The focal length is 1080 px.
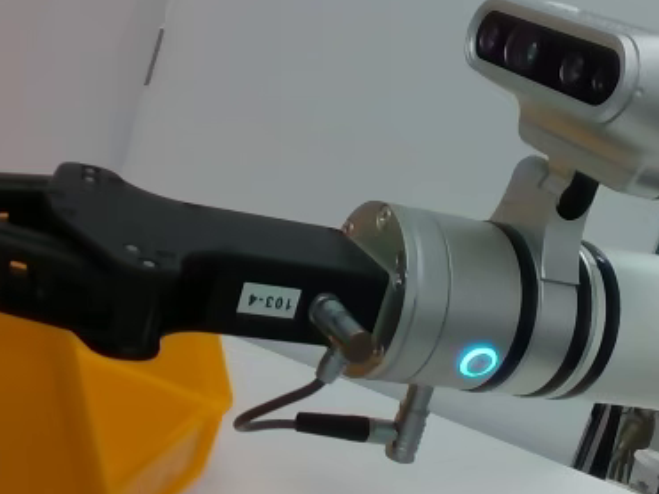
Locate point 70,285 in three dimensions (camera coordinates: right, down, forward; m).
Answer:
(-0.071, 0.010, 0.303)

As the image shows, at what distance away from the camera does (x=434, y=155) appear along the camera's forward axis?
79.3 centimetres

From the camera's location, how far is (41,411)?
1.294 feet

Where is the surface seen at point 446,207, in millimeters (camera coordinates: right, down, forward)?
(87, -30, 797)

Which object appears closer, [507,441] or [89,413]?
[89,413]

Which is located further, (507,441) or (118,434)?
(507,441)

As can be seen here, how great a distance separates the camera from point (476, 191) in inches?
31.04

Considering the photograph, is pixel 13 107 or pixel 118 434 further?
pixel 13 107

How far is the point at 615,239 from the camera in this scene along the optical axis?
2.544ft

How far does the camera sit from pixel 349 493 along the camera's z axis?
61.5 centimetres

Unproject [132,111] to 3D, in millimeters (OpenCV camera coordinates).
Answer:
(-148, -103, 834)

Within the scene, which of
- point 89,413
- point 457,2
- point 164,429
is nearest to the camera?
point 89,413

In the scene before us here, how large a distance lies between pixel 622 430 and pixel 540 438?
172.0 centimetres

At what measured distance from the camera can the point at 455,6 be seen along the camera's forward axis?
77.5cm

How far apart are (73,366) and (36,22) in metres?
0.34

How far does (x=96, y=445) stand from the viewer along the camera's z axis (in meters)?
0.39

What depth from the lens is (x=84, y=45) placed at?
72.8 cm

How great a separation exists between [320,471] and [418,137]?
275mm

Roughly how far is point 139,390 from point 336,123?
13.54 inches

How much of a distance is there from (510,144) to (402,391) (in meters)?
0.20

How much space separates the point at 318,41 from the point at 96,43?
0.16 m

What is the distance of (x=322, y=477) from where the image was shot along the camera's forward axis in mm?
626

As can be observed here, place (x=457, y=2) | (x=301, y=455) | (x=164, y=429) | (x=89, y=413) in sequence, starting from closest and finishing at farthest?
(x=89, y=413) → (x=164, y=429) → (x=301, y=455) → (x=457, y=2)
